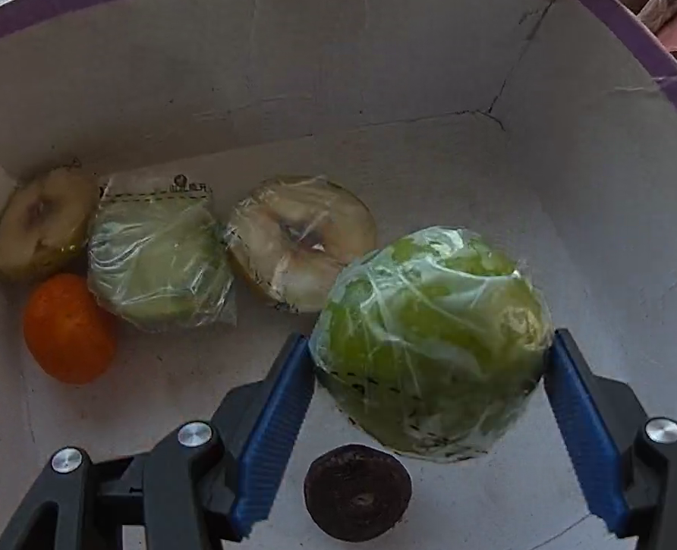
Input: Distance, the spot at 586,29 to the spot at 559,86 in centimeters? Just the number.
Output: 3.7
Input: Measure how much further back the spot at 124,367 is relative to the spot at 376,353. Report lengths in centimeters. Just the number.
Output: 9.6
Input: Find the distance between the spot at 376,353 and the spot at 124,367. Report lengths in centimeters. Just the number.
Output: 14.5
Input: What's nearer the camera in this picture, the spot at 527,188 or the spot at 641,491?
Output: spot at 641,491
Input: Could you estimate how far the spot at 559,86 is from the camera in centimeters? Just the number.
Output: 20.6
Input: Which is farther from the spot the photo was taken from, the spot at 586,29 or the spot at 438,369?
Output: spot at 586,29
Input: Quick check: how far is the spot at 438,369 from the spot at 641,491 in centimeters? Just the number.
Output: 4.8
